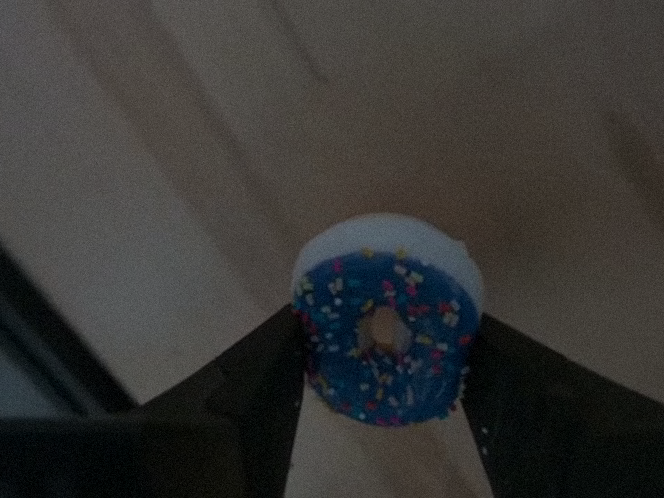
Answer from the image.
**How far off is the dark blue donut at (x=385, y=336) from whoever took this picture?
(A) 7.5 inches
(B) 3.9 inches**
(B)

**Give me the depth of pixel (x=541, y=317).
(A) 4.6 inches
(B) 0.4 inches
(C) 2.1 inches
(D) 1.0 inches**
(A)

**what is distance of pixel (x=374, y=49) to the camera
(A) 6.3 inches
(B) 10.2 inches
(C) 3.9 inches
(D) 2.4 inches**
(C)

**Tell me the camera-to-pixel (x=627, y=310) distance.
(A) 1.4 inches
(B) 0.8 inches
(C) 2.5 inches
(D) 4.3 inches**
(D)

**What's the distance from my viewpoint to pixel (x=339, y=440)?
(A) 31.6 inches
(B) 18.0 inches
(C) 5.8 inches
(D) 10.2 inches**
(C)

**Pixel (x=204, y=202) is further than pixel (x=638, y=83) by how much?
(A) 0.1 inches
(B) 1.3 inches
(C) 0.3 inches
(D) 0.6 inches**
(B)

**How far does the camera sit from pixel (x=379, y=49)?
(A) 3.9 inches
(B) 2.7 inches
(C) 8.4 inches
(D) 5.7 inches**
(A)

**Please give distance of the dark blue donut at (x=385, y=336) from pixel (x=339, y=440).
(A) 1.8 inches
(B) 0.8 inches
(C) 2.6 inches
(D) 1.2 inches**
(C)

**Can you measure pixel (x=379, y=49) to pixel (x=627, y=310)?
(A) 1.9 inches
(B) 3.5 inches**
(B)

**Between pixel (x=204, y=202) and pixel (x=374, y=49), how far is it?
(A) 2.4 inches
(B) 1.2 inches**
(A)

